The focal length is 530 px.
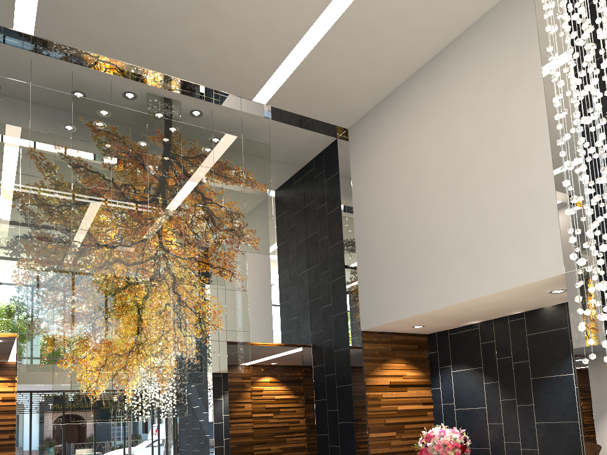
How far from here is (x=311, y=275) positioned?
903 centimetres

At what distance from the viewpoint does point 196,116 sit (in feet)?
27.0

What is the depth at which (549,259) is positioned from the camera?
5246mm

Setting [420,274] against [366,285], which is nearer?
[420,274]

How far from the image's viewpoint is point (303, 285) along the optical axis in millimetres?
9011

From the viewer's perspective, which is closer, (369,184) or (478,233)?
(478,233)

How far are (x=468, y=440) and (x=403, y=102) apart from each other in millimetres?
4737

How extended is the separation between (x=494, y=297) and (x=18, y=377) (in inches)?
228

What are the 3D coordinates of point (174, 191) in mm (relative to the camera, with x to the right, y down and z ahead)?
(-1702, -453, 7330)

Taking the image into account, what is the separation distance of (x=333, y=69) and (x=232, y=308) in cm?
331

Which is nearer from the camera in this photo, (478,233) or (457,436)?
(478,233)

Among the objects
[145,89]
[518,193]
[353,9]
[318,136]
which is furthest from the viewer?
[318,136]

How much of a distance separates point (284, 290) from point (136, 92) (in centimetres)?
352

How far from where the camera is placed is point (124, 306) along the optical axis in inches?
254

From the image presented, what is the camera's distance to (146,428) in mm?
6900

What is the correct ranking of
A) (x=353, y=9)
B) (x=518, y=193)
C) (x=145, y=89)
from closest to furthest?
(x=518, y=193), (x=353, y=9), (x=145, y=89)

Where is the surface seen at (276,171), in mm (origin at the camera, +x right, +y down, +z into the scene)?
(-463, -907, 9476)

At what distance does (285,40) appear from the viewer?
689 cm

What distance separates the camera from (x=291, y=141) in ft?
29.5

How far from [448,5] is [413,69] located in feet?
3.53

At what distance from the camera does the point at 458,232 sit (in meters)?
6.35

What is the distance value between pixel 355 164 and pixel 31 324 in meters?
4.99

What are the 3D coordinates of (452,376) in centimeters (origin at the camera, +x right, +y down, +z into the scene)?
(222, 217, 763)
